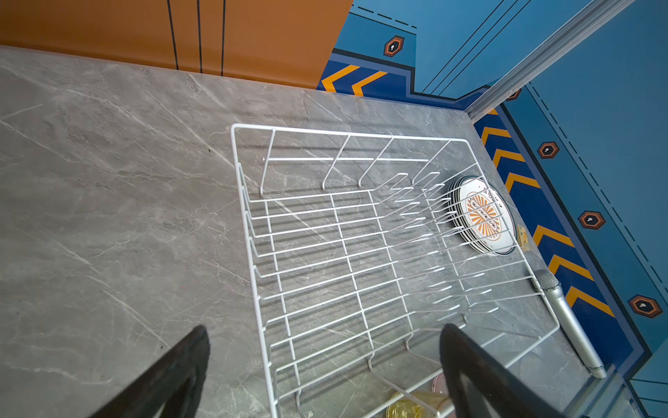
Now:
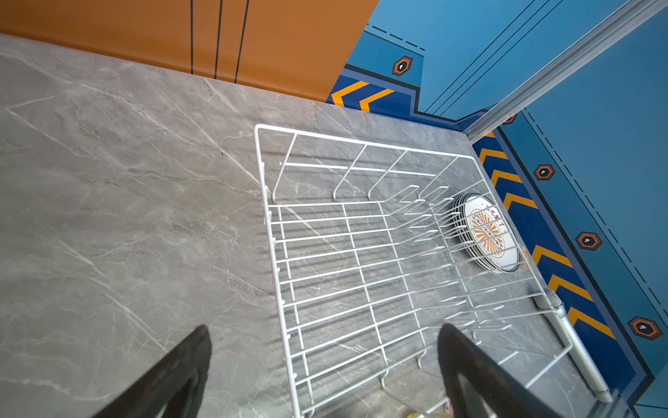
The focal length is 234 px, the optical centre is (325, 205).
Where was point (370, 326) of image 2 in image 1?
[358, 312]
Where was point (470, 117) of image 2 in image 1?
[471, 95]
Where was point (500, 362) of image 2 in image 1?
[490, 341]
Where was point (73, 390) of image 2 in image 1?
[79, 376]
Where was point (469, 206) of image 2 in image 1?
[465, 189]
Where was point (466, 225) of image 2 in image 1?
[458, 210]
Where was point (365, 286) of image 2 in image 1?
[353, 275]
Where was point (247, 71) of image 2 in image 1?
[233, 62]
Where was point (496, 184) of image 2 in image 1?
[499, 163]
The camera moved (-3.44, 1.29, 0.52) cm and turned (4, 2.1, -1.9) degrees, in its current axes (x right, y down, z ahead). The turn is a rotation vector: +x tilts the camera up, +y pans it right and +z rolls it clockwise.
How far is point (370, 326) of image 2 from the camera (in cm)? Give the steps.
Match in image 1: (358, 312)
Lens distortion: small, but non-square pixels can throw off triangulation
Estimated depth ≈ 34.6 cm
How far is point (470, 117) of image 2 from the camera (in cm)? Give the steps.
Match in image 1: (471, 95)
Lens distortion: small, but non-square pixels can throw off triangulation
Estimated depth ≈ 78.0 cm
